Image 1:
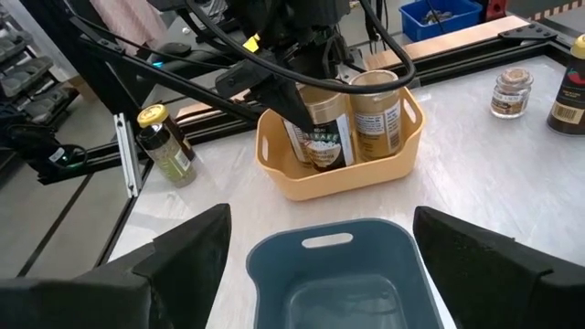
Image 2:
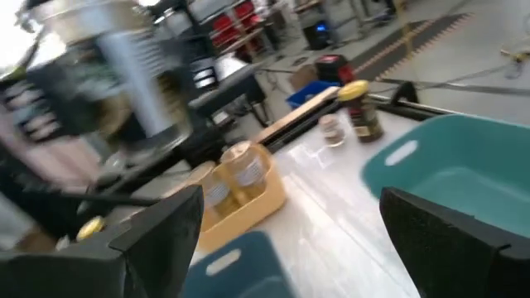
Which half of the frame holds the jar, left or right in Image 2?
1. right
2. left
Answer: 1
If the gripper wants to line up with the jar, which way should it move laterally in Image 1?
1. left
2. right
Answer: 2
